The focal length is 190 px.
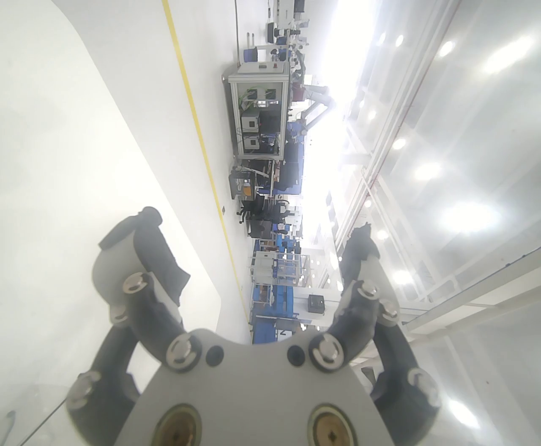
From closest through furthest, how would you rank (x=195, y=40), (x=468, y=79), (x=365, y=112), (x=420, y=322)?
(x=195, y=40)
(x=468, y=79)
(x=420, y=322)
(x=365, y=112)

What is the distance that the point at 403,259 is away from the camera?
4.693 meters

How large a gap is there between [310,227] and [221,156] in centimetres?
490.3

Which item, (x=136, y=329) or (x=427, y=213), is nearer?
(x=136, y=329)

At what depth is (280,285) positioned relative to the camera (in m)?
5.636

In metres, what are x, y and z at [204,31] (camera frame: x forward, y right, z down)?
(1.908, -0.565, -1.924)

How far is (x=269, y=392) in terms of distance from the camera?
0.056m

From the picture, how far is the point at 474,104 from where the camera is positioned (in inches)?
124.32

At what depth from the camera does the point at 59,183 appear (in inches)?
9.78

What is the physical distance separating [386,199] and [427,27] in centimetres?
366.3

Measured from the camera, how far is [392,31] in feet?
15.599

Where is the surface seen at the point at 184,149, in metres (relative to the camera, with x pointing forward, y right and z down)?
(1.713, -0.685, -0.655)

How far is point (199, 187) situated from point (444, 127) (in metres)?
4.829

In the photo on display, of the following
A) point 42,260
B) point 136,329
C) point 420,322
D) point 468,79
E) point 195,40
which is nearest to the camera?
point 136,329

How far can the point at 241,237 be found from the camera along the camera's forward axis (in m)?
4.398

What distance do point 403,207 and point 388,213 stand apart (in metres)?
0.438

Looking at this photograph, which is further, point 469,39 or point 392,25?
point 392,25

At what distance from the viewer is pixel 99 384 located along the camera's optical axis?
67mm

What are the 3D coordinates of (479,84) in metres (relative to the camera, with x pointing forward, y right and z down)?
(3.105, 3.617, -2.258)

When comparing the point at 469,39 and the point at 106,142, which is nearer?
the point at 106,142

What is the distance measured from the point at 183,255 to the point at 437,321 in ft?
17.389

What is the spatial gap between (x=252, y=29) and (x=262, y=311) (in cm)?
671.8

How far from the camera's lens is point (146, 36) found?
1178mm
